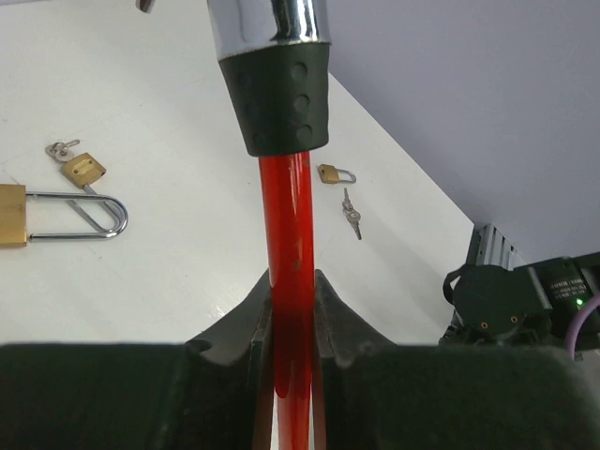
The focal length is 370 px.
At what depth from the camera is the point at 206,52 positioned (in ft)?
1.824

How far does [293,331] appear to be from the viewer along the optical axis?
102 mm

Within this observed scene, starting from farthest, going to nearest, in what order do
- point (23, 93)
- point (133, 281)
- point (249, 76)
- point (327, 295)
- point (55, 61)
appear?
point (55, 61) → point (23, 93) → point (133, 281) → point (327, 295) → point (249, 76)

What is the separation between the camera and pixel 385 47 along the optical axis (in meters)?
0.716

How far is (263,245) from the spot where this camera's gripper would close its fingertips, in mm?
301

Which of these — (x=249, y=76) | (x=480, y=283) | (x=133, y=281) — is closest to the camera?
(x=249, y=76)

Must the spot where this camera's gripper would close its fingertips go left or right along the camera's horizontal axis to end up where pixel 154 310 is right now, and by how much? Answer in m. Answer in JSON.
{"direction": "left", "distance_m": 0.135}

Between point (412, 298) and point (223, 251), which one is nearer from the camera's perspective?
point (223, 251)

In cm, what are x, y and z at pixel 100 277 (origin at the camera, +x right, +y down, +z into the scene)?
(-18.3, 4.2, 32.8)

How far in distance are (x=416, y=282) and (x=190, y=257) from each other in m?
0.359

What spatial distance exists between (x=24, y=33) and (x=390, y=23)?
22.99 inches

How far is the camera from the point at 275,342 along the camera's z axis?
10.3 cm

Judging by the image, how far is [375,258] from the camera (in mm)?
549

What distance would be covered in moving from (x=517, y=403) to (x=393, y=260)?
1.813ft

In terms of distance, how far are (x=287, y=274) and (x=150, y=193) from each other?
34.4 centimetres

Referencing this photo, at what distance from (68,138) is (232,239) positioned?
0.652 feet

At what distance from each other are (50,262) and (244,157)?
0.265 metres

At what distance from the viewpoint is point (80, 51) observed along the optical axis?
1.406 ft

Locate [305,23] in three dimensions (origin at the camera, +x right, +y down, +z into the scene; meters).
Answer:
(0.001, -0.040, 0.071)

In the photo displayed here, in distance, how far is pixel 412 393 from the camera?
32 millimetres

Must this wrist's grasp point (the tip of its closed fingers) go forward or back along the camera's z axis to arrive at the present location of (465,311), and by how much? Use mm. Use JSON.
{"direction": "forward", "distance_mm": 145}

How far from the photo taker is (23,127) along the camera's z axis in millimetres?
352

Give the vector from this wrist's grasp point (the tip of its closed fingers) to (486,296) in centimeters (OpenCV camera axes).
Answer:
(15.3, 3.5, 14.4)

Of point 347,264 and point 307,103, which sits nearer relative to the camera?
point 307,103

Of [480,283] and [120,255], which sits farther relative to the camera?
[120,255]

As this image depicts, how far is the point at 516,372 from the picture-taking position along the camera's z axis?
0.108ft

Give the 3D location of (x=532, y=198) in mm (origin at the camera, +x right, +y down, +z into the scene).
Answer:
(479, -67, 753)
